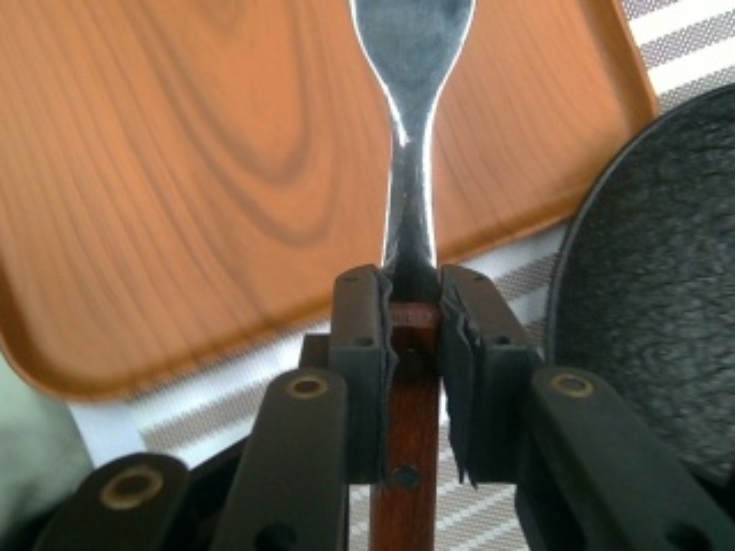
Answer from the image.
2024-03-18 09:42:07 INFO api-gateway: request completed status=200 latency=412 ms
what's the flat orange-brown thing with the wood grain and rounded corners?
it looks like a wooden tray.
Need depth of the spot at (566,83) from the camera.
8.2 inches.
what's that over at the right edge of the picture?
a round, black, textured dish or pan
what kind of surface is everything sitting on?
things are sitting on a white and grey-brown striped cloth or mat.
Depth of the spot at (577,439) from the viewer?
2.4 inches.
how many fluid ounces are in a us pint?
there are 16 us fluid ounces in a us pint.
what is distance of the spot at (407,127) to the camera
3.5 inches.
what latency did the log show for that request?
the log shows a latency of 412 ms.
